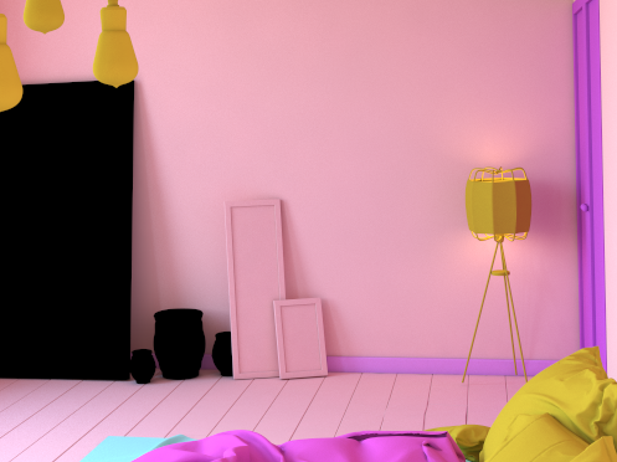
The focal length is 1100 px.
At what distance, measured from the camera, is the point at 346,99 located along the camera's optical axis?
7.96 metres

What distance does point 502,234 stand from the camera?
7559 millimetres

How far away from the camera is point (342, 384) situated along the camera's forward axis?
782 cm

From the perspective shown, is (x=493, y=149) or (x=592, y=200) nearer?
(x=592, y=200)

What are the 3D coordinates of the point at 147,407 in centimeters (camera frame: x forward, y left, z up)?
(727, 107, -116)

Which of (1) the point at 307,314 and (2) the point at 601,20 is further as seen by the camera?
(1) the point at 307,314

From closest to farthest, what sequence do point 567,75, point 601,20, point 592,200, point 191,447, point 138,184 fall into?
point 191,447 → point 601,20 → point 592,200 → point 567,75 → point 138,184

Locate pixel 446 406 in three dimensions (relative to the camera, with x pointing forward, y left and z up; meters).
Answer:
(7.21, -0.87, -1.11)

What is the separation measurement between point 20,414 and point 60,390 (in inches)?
24.1

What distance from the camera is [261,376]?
8018mm

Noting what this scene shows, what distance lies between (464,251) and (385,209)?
24.8 inches

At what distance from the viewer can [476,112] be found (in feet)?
25.7

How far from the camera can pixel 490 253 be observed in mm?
7936

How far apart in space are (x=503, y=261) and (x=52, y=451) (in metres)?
3.26

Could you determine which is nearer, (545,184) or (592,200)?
(592,200)

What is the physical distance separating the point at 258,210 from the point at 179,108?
0.97 m

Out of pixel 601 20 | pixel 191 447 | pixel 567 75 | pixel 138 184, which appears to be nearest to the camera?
pixel 191 447

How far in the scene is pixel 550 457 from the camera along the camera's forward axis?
14.1ft

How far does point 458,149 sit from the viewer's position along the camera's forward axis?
7.89 m

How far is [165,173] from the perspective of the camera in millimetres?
8224

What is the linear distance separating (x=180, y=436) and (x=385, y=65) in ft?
9.99

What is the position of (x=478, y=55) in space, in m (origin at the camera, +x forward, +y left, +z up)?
(7.79, -1.18, 1.23)

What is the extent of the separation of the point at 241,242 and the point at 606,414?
400 cm
